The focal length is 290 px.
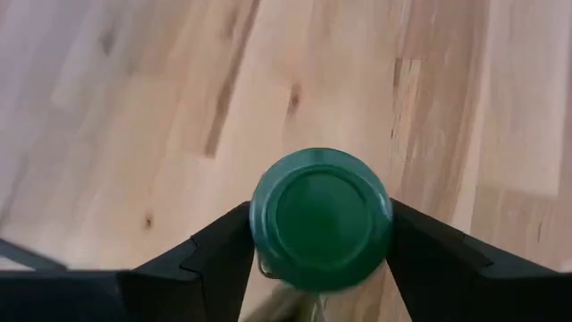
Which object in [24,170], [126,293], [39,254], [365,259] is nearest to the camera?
[126,293]

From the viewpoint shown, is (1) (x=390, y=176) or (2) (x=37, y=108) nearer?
(1) (x=390, y=176)

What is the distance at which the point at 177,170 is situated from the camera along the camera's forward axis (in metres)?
0.223

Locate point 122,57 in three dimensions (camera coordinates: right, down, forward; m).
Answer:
(-0.148, -0.095, 0.257)

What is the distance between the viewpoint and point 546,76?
187 mm

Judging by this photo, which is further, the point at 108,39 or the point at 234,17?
the point at 108,39

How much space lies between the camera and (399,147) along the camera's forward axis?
7.68 inches

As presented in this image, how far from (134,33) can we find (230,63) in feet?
0.338

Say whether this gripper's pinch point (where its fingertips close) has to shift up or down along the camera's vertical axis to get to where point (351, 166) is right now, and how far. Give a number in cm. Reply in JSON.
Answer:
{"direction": "up", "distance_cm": 1.8}

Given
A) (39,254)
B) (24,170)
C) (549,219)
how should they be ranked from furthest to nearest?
(24,170) → (39,254) → (549,219)

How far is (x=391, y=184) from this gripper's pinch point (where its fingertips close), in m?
0.100

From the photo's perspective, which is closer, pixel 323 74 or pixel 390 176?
pixel 390 176

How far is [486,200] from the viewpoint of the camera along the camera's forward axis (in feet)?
0.585

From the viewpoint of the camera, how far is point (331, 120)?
0.208m

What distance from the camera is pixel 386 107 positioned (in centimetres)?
20.2

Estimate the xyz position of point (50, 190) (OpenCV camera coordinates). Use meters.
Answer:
(-0.201, 0.023, 0.242)

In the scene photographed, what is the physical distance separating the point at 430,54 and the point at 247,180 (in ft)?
0.522

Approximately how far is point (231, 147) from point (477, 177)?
16.9 cm

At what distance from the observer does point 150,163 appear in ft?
0.750

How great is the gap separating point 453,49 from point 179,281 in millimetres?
226

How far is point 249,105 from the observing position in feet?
0.731

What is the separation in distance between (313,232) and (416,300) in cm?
3.4

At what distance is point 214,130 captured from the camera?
22.4 centimetres

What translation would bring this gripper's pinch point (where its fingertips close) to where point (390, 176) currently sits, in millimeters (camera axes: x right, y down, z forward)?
(57, -11, 83)

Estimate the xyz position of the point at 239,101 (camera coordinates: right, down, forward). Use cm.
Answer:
(-3.8, -4.8, 22.5)

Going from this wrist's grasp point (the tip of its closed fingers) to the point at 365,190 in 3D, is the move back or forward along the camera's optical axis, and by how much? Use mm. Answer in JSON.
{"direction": "back", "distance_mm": 20}

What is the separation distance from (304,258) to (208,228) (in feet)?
0.098
